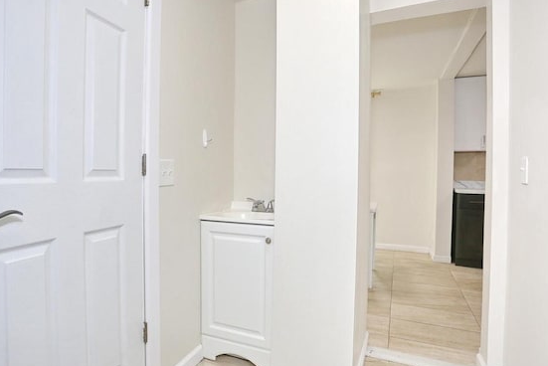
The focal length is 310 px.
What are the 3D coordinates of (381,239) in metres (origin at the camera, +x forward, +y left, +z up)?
(5.08, -1.68, -0.88)

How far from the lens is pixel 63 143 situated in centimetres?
111

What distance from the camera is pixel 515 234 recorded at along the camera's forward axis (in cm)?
172

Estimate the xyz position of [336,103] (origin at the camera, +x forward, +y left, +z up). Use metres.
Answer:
(1.61, -0.32, 0.40)

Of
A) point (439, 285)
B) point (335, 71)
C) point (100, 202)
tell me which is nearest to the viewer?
point (100, 202)

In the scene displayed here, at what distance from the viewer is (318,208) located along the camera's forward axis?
5.46 feet

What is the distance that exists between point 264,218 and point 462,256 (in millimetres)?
3375

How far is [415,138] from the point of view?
4848mm

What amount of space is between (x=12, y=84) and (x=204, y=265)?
4.62ft

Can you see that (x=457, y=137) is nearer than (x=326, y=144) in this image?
No

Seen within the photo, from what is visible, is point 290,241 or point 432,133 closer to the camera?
point 290,241

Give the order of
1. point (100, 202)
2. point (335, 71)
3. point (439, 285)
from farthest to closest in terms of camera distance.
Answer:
point (439, 285) > point (335, 71) > point (100, 202)

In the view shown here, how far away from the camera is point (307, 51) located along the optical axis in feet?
5.46

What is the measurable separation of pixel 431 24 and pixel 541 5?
1.58m

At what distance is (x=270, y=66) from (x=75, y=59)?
1.45 m

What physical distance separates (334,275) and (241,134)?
4.20ft

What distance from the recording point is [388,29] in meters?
2.95

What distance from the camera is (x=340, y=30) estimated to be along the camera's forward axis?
1593 millimetres

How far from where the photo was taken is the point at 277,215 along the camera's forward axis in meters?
1.75

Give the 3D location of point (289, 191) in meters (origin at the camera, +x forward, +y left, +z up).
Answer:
(1.72, -0.08, -0.05)

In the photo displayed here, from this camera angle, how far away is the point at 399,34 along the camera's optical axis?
3052 mm

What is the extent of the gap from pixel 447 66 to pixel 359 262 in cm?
320
